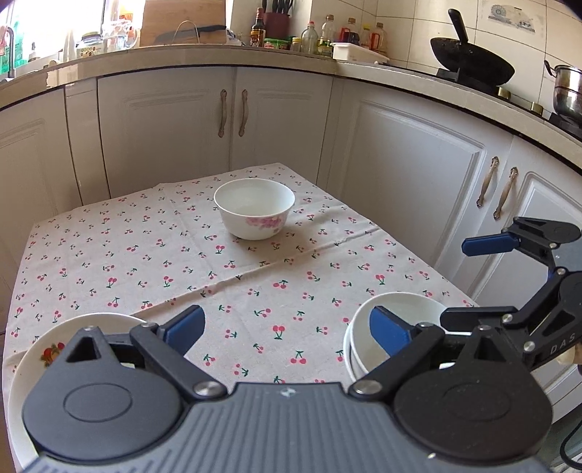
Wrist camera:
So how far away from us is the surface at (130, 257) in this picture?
317 mm.

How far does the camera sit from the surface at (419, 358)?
71 mm.

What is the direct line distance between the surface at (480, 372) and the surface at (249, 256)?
311 mm.

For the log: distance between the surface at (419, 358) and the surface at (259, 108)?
822 mm.

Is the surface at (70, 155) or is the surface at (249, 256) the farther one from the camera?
The surface at (70, 155).

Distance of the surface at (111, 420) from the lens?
38 mm.

